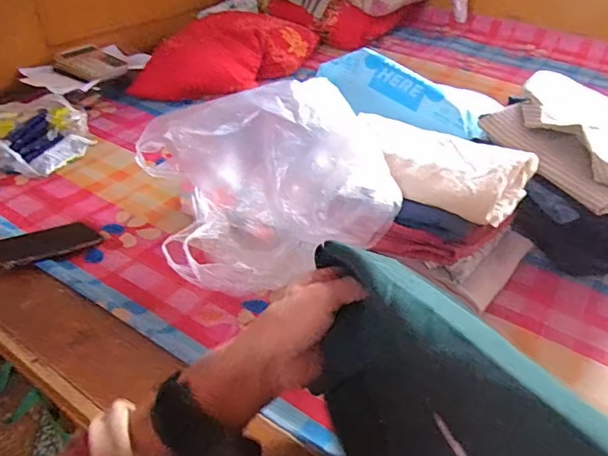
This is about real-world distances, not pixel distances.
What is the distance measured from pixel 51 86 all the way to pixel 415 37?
1309 millimetres

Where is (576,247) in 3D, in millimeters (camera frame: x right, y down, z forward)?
(456, 32, 812)

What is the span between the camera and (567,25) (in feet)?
5.994

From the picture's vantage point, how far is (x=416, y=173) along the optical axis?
784mm

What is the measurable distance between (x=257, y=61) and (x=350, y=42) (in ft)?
1.395

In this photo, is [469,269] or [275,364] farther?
[469,269]

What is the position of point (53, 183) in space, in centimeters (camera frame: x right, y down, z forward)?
(-52.6, -9.3, 102.1)

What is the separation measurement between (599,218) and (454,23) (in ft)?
4.662

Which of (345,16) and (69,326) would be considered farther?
(345,16)

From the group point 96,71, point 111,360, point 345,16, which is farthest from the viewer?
point 345,16

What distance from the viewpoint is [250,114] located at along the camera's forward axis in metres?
0.779

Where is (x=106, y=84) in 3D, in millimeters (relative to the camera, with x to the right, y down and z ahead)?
(-541, -393, 1335)

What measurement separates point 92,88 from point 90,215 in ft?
1.716

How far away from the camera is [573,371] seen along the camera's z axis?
0.672 meters

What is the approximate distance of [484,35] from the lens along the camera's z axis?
75.53 inches

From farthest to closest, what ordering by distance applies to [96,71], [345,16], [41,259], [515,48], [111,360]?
[515,48], [345,16], [96,71], [41,259], [111,360]

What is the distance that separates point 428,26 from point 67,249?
5.489 ft

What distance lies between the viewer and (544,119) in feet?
2.860

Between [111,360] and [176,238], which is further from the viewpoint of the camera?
[176,238]

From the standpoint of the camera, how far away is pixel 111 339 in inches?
26.30

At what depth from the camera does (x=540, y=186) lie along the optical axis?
2.775 ft

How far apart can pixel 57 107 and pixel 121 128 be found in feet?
0.598

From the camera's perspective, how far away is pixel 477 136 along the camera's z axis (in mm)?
1051
